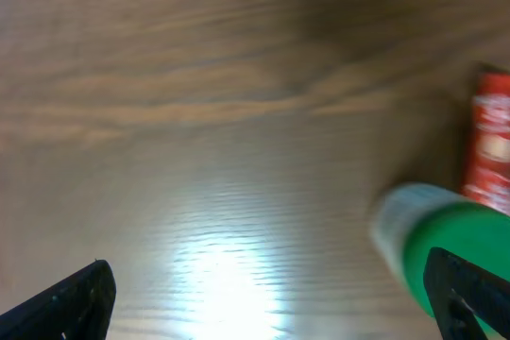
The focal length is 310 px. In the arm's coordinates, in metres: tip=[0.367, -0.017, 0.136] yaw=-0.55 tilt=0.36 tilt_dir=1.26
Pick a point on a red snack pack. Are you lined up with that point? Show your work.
Red snack pack: pixel (489, 184)
Spot straight below the gripper: (278, 198)
Offset right in the image ≈ 0.145 m
Offset up in the image ≈ 0.016 m
Image right, in the arm's axes = (cos(yaw), sin(yaw)) = (cos(-0.55), sin(-0.55)) = (0.853, -0.523)
Image up, in the arm's axes = (-sin(yaw), cos(yaw)) = (0.523, 0.853)
Move = offset right * image right + offset up * image up = 0.145 * (0.853, -0.523) + 0.016 * (0.523, 0.853) = (0.132, -0.062) m
Target = tip + move = (0.367, -0.017) + (0.132, -0.062) = (0.499, -0.079) m
Length of the move = sqrt(0.132^2 + (-0.062)^2) = 0.146 m
Lined up (within 0.02 m)? 0.146 >= 0.02, so no
